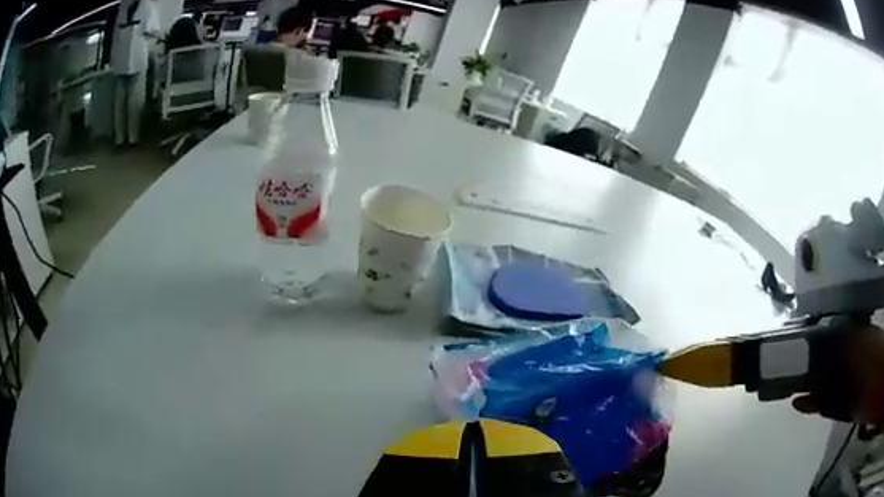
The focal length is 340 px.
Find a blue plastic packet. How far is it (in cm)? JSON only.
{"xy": [570, 392], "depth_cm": 16.2}
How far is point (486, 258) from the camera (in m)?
0.344
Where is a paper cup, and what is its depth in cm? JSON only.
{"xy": [394, 246], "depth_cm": 21.7}
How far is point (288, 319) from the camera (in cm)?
22.3
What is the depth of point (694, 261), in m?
0.650
